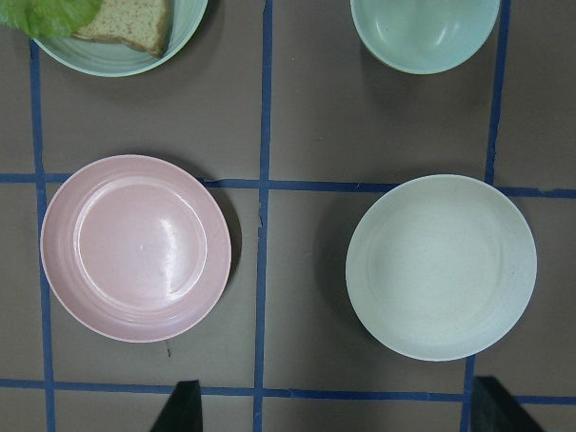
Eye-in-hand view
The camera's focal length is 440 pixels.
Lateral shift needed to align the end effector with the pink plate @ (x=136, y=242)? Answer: Left by 7.6 inches
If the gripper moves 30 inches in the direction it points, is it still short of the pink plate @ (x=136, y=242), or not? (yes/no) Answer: No
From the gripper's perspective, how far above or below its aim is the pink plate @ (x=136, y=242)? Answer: Up by 0.3 inches
